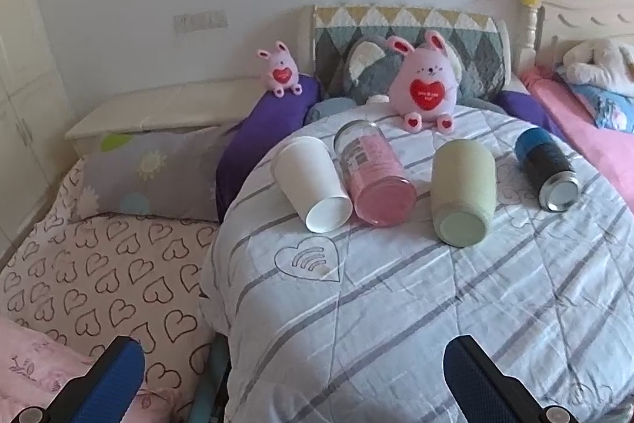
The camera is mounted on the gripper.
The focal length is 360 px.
[request] Not the length, the width: how wide is the white paper cup seen at (304, 172), in centimeters? Round it.
[reply] Approximately 6 centimeters.
[request] From the image, estimate how long the white paper cup seen at (304, 172) really is. In centimeters, please. Round it.
[reply] Approximately 11 centimeters.
[request] Is the white paper cup seen at (304, 172) or the heart-print mattress seen at (92, 281) the nearer one?
[reply] The white paper cup.
[request] Can you tell how far the blue-and-black can-shaped cup seen at (542, 161) is from the camera, in centimeters? Round it.
[reply] Approximately 36 centimeters.
